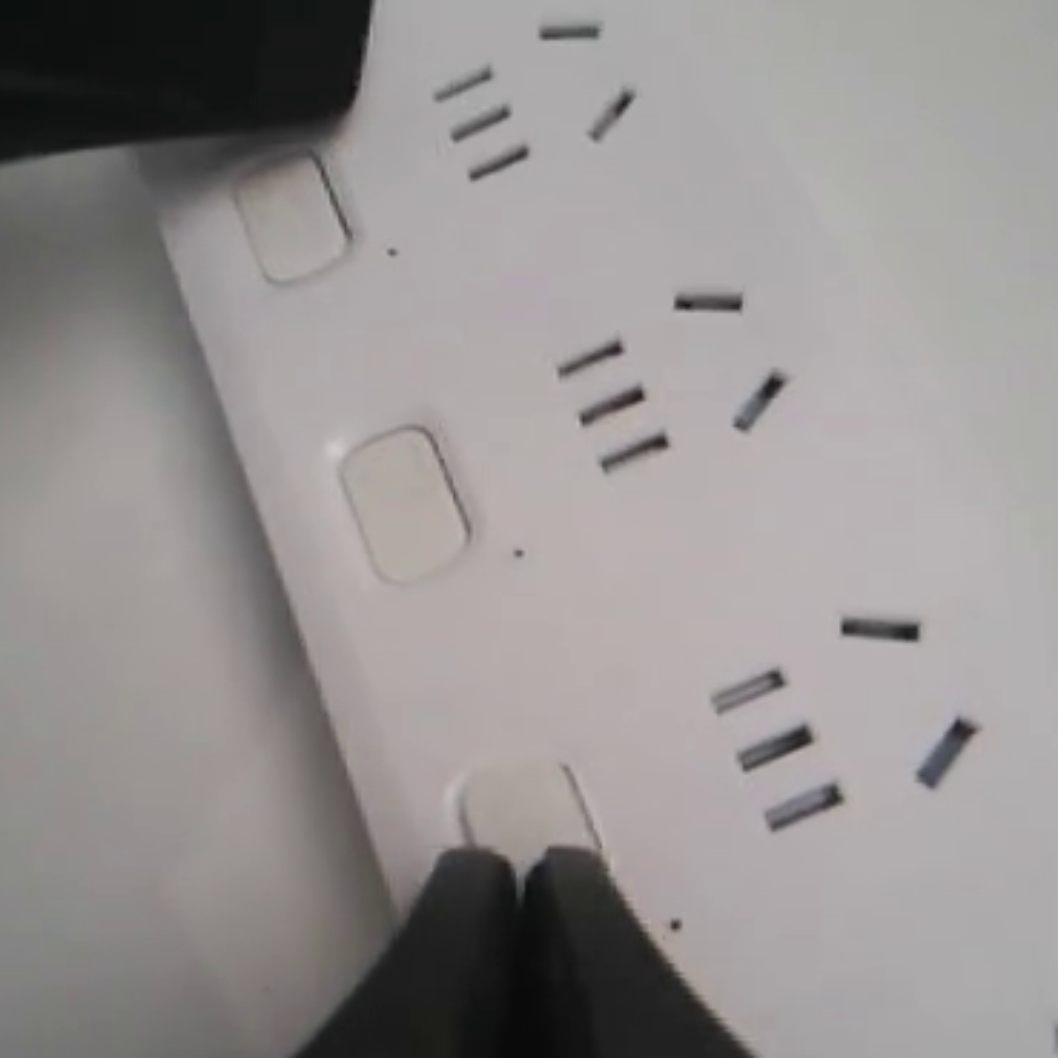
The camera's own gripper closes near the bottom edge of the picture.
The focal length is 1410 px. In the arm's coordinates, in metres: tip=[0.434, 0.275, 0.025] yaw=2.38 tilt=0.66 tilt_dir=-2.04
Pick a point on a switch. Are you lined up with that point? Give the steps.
Switch: at (531, 801)
Going straight down, the gripper lands at: (586, 1026)
Gap right in the picture: about -0.003 m
Gap up in the picture: about 0.022 m
Picture right, in the arm's axes = (cos(yaw), sin(yaw)) = (cos(2.38), sin(2.38)) = (-0.724, 0.690)
Picture up, in the arm's axes = (-sin(yaw), cos(yaw)) = (-0.690, -0.724)
Move = gap right * picture right + gap up * picture up = -0.003 * (-0.724, 0.690) + 0.022 * (-0.690, -0.724) = (-0.013, -0.018) m
New position = tip + move = (0.434, 0.275) + (-0.013, -0.018) = (0.421, 0.257) m
Length of the move = sqrt((-0.013)^2 + (-0.018)^2) = 0.022 m
Lined up (within 0.02 m)? 0.022 >= 0.02, so no
